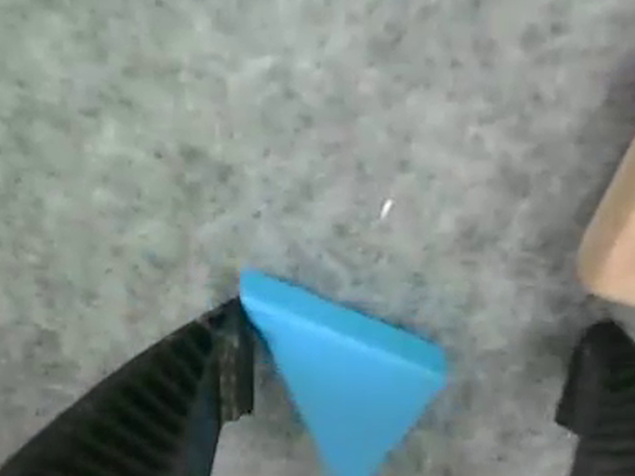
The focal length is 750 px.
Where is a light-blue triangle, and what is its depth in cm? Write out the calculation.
Location: (343, 372)
Endpoints: (288, 392), (407, 332)
Apparent size = √((407 − 288)² + (392 − 332)²) = 133 px
True size ≈ 2.1 cm
Depth = focal length × true size ÷ apparent size = 750 × 2.1 ÷ 133 = 11.8 cm
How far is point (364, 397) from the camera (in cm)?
11.5
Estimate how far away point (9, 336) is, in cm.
12.6
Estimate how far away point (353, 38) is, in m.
0.097
